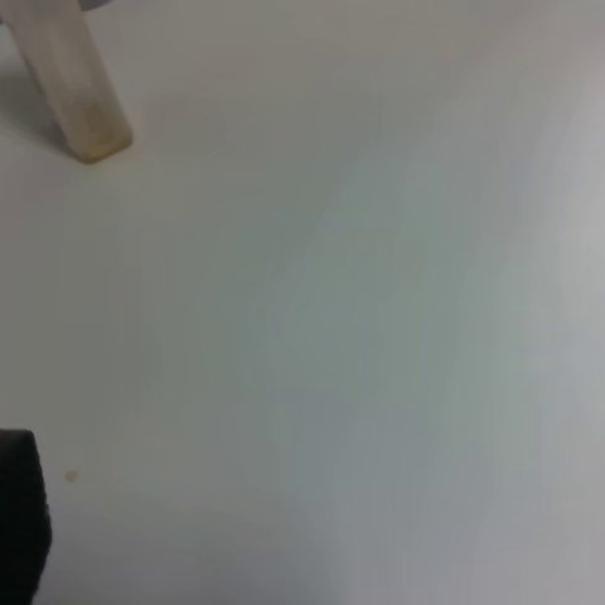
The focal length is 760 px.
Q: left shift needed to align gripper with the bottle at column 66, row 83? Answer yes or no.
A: Yes.
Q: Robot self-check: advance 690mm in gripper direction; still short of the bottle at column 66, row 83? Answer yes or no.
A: No.
